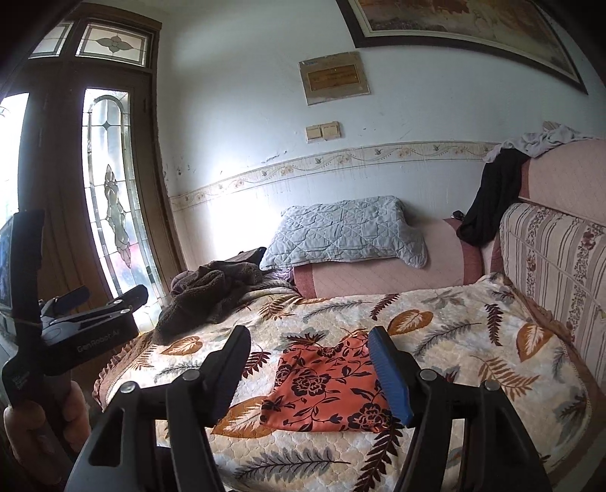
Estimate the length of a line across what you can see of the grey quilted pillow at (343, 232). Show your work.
Real size ≈ 59.6 cm
Edges: (275, 233), (419, 231)
Size in the image = √((419 − 275)² + (233 − 231)²) = 144 px
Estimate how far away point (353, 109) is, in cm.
94.3
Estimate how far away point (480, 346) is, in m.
0.444
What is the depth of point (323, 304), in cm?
86.3
